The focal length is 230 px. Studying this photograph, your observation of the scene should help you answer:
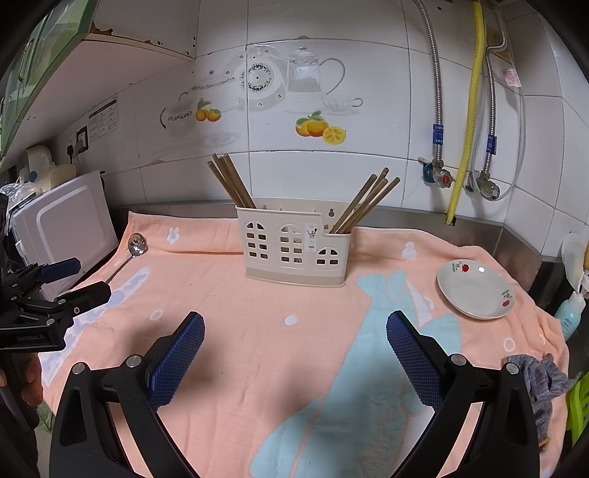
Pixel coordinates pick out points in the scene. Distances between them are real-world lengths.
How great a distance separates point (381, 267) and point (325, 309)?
0.572 feet

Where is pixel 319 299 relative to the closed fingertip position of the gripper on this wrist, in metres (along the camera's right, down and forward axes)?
(0.043, 0.049, 0.251)

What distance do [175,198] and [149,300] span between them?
0.281m

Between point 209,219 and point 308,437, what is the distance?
46.3cm

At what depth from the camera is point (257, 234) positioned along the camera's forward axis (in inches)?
15.02

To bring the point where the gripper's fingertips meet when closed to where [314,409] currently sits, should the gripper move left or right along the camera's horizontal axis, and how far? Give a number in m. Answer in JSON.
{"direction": "right", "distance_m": 0.023}

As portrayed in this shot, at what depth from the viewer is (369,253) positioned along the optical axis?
1.551 feet

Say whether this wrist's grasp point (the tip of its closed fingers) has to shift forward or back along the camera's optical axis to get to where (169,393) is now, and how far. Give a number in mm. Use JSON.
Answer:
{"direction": "back", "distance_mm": 69}

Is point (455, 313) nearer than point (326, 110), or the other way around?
point (455, 313)

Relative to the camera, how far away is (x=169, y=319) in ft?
1.075

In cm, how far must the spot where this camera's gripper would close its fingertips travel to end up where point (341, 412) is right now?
17.5

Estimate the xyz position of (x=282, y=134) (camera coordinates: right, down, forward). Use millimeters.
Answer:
(-23, -233, 414)

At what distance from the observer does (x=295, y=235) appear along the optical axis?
36.5 cm

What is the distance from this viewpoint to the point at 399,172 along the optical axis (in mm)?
413

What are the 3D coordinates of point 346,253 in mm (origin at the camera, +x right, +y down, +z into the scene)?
(88, 5, 377)

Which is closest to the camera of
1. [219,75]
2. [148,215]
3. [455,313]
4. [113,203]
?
[455,313]

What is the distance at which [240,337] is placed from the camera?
12.09 inches

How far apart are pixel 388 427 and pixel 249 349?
20.9 cm

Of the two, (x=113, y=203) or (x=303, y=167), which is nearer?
(x=303, y=167)

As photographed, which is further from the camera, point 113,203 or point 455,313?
point 113,203

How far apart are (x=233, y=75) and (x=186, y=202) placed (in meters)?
0.319

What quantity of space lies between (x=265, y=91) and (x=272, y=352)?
0.466m

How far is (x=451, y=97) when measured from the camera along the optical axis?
0.300 m

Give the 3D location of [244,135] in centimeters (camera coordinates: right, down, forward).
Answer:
(-10.4, -23.9, 42.4)

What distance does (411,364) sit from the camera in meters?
0.075

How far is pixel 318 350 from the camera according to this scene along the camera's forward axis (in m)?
0.288

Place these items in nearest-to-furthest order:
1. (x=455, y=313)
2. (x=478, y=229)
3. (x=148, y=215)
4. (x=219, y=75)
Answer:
(x=455, y=313) → (x=219, y=75) → (x=478, y=229) → (x=148, y=215)
